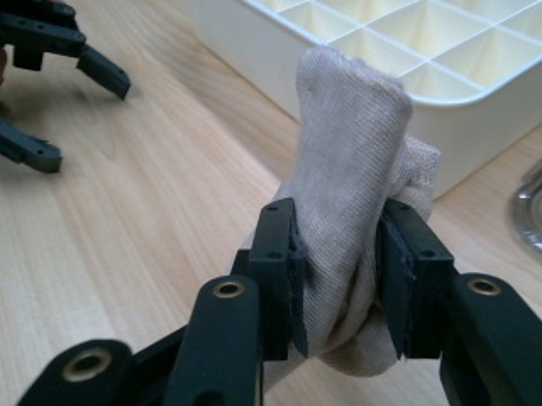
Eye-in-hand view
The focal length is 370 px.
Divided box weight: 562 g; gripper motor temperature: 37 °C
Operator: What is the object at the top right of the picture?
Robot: It's a cream-white box divided into square compartments.
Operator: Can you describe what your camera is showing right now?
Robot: Your black gripper is holding a folded greyish-beige knitted cloth item above a light wooden surface, with a cream divided box behind it, another black gripper at the upper left and part of a shiny object at the right edge.
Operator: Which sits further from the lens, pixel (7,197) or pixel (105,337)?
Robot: Pixel (7,197).
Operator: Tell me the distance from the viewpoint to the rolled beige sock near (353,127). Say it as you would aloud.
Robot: Eight centimetres.
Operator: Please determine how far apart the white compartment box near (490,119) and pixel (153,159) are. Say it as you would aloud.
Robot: Twenty-one centimetres.
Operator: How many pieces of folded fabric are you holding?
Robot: You are holding one piece of folded fabric.
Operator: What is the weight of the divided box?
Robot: 562 g
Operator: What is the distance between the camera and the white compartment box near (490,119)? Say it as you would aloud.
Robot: Sixteen centimetres.
